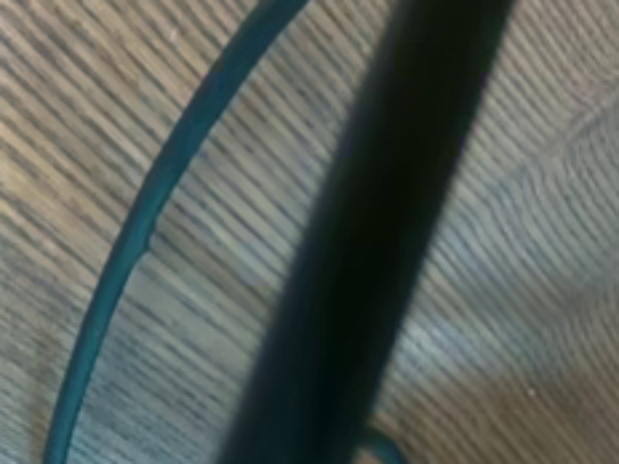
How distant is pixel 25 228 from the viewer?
0.454 ft

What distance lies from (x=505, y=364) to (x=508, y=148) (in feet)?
0.16

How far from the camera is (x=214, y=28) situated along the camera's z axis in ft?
0.45

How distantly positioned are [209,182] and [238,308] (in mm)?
26

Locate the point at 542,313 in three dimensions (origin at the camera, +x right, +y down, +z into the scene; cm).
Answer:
(4.8, 1.7, 18.5)

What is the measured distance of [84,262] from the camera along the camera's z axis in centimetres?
14.4

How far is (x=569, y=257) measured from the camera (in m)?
0.18

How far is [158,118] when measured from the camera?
0.14 meters

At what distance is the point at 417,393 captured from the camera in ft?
0.60

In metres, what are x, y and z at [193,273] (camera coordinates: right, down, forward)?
(-0.021, 0.007, 0.153)

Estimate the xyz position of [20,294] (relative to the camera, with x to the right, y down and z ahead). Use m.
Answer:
(-0.049, 0.011, 0.143)

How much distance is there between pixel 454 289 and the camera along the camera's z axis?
6.87 inches

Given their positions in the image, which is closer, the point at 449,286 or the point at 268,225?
the point at 268,225

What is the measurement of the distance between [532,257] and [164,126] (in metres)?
0.08

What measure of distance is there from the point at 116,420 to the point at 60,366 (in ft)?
0.06

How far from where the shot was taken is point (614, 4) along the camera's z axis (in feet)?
0.52

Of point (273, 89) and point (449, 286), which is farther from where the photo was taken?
point (449, 286)

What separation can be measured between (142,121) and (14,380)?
0.05m

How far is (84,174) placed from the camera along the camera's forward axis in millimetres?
138

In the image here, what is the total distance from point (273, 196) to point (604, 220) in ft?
0.23

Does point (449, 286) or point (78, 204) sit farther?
point (449, 286)
